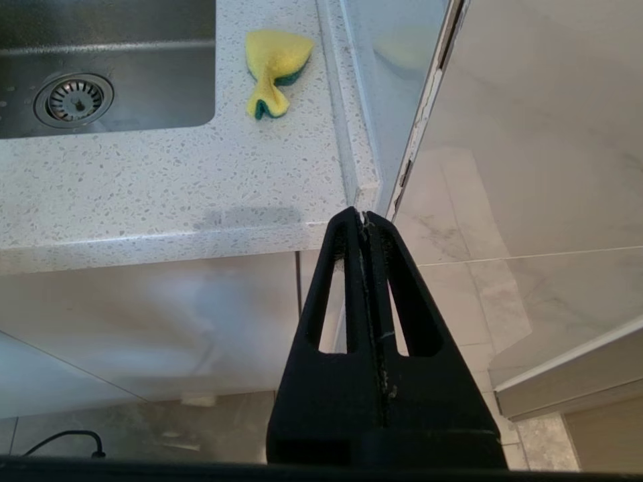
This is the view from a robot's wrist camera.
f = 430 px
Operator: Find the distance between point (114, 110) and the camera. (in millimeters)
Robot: Approximately 640 mm.
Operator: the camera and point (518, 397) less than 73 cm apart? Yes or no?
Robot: No.
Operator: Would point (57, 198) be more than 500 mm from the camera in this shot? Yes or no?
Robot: No.
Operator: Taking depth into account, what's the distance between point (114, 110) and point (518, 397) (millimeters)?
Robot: Approximately 979 mm.
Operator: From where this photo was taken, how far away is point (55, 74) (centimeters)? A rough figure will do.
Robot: Approximately 67 cm.
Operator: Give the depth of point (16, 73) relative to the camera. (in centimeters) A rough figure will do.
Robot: Approximately 67 cm.
